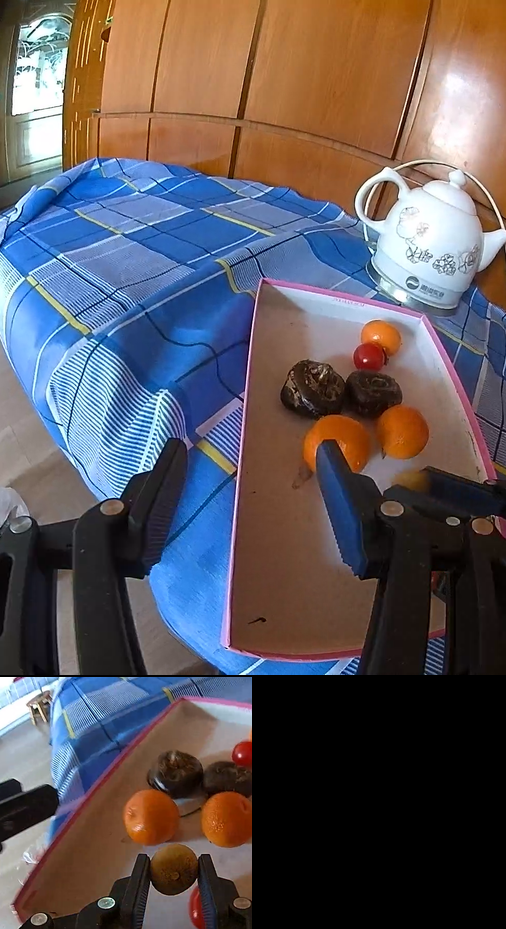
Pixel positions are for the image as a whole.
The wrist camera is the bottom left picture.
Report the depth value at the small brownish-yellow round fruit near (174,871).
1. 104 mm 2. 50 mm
1.
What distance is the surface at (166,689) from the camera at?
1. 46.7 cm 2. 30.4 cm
2.
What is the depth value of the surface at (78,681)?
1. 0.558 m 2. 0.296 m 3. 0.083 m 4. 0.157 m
1.
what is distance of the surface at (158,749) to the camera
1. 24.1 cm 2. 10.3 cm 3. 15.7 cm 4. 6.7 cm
1.
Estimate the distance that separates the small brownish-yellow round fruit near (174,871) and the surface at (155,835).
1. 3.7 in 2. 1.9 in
2.
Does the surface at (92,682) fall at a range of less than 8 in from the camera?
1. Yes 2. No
2.
